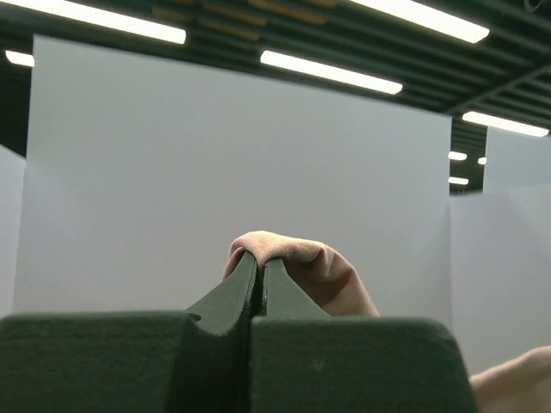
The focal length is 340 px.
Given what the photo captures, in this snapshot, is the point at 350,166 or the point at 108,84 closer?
the point at 108,84

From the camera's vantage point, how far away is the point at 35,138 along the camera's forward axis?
0.76m

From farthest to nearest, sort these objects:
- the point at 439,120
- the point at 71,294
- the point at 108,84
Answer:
the point at 439,120 → the point at 108,84 → the point at 71,294

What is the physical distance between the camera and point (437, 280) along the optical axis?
1.08 metres

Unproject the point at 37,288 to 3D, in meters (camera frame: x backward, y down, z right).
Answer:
(-0.732, 0.172, -0.528)

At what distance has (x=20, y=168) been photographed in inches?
28.91

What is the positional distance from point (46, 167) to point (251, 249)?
2.706ft

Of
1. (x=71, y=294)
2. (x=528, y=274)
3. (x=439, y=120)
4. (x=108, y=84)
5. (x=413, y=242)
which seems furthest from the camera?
(x=439, y=120)

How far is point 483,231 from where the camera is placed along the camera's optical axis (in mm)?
1037

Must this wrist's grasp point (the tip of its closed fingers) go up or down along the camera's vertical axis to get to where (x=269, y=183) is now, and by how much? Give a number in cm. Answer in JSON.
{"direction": "up", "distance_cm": 9.3}

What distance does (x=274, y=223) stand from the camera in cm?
92.8

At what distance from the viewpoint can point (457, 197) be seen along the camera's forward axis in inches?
44.41

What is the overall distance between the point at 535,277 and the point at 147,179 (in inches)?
41.37

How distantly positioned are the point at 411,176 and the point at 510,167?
0.33 meters

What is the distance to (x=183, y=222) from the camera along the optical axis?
85.2 centimetres

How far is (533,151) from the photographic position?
1.10 meters

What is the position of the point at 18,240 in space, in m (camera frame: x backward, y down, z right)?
(-0.730, 0.066, -0.568)

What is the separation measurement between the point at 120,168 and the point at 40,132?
18.7 cm

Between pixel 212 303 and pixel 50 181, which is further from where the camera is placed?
pixel 50 181

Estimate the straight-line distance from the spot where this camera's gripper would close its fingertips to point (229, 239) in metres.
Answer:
0.75

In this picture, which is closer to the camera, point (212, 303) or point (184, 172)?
point (212, 303)

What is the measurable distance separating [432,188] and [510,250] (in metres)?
0.29

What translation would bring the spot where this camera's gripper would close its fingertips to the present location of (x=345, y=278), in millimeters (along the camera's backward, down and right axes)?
(-11, 13, 39)

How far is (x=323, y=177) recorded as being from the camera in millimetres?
992

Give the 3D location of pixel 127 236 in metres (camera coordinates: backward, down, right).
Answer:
(-0.805, 0.061, -0.360)

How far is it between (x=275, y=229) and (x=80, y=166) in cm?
50.3

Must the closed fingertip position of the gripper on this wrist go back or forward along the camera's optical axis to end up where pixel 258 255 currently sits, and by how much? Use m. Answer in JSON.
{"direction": "back", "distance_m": 0.022}
